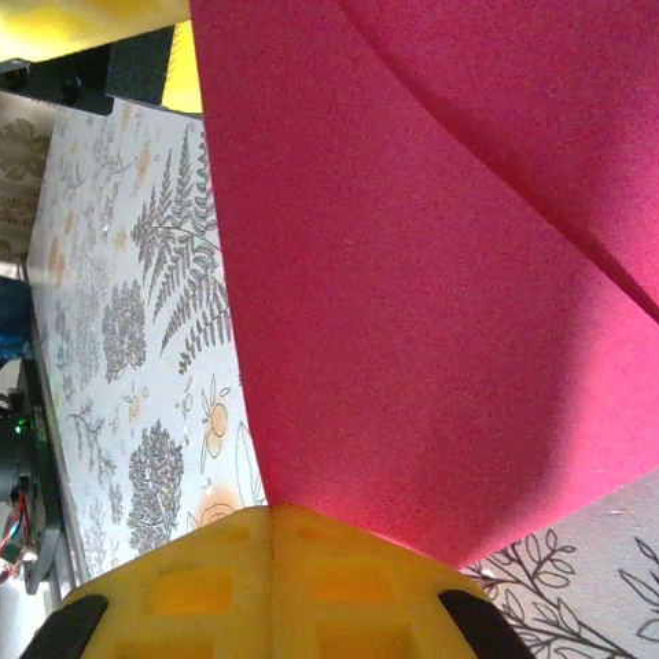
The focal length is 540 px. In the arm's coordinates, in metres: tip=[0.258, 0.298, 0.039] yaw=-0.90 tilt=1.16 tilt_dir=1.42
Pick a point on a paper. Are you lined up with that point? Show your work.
Paper: pixel (440, 275)
Going straight down, the gripper lands at: (385, 526)
Gap right in the picture: about 0.032 m
Gap up in the picture: about 0.039 m
Picture right, in the arm's axes = (cos(yaw), sin(yaw)) = (cos(-0.90), sin(-0.90)) = (0.622, -0.783)
Picture up, in the arm's axes = (-sin(yaw), cos(yaw)) = (0.783, 0.622)
Move = gap right * picture right + gap up * picture up = 0.032 * (0.622, -0.783) + 0.039 * (0.783, 0.622) = (0.050, -0.001) m
Target = tip + move = (0.258, 0.298) + (0.050, -0.001) = (0.308, 0.297) m
Length of the move = sqrt(0.050^2 + (-0.001)^2) = 0.050 m
Lined up (within 0.02 m)? 0.050 >= 0.02, so no
